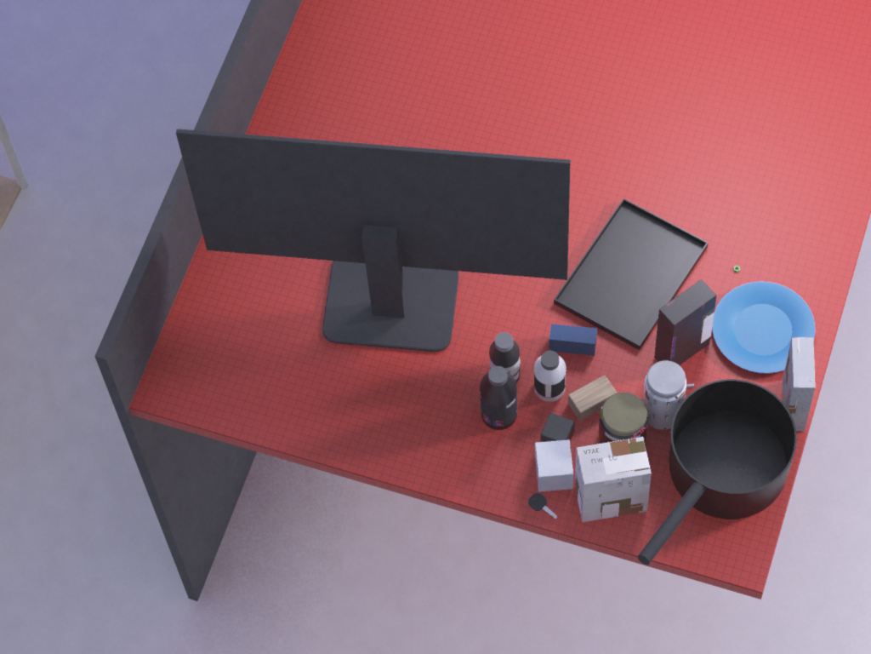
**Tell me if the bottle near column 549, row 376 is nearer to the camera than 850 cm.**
Yes

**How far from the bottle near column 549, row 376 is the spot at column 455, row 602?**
Approx. 102 cm

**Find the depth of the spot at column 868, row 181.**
Approx. 402 cm

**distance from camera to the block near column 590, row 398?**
Approx. 382 cm

